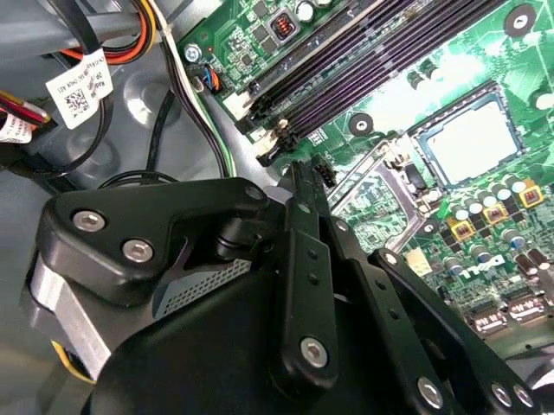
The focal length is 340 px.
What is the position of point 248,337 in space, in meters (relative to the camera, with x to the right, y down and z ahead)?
(-0.006, 0.027, 0.068)

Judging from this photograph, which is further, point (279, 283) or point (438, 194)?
point (438, 194)

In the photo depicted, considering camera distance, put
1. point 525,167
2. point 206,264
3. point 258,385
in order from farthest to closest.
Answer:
point 525,167 > point 206,264 > point 258,385

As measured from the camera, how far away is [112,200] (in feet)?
0.263

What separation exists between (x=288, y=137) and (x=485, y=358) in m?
0.114

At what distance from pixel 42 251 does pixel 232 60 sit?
4.61 inches

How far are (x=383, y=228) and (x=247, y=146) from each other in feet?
0.300

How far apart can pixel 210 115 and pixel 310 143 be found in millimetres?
53

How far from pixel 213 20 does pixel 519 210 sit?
0.187 meters

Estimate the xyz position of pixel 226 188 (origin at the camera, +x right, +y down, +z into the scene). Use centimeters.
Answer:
(-1.6, -0.5, 10.7)

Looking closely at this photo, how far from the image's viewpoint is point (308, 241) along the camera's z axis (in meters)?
0.097

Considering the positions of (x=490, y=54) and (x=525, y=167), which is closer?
(x=490, y=54)

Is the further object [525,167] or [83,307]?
[525,167]

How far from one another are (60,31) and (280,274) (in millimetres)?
85

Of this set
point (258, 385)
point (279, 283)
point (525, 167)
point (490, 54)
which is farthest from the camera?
point (525, 167)

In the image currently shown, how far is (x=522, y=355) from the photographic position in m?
0.173

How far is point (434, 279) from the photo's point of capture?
218 millimetres

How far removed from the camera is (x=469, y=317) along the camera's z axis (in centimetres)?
22.8

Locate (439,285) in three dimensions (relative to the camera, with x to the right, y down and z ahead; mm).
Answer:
(105, 52, 220)

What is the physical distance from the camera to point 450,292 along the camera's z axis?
0.729 ft

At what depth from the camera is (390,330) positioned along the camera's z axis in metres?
0.079

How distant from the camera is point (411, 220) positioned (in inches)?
7.66

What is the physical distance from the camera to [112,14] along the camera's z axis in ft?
0.382
